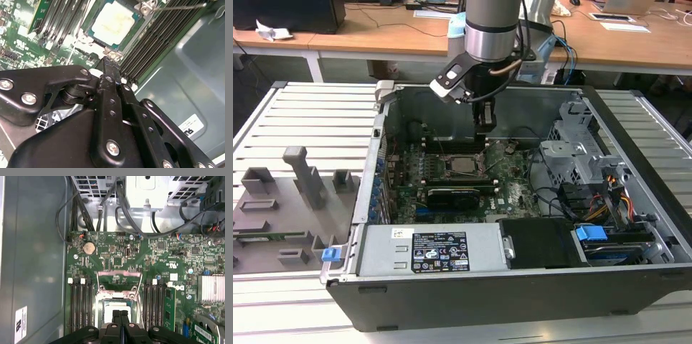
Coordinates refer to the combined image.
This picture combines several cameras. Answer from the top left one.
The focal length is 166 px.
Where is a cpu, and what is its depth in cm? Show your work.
Location: (114, 22)
Edge pixels: (102, 41), (124, 7)
Apparent size = √((124 - 102)² + (41 - 7)²) = 40 px
True size ≈ 4.9 cm
Distance from the camera = focal length · true size / apparent size = 166 · 4.9 / 40 = 20.3 cm
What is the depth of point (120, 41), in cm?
21.7
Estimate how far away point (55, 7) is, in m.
0.197
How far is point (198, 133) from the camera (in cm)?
14.6
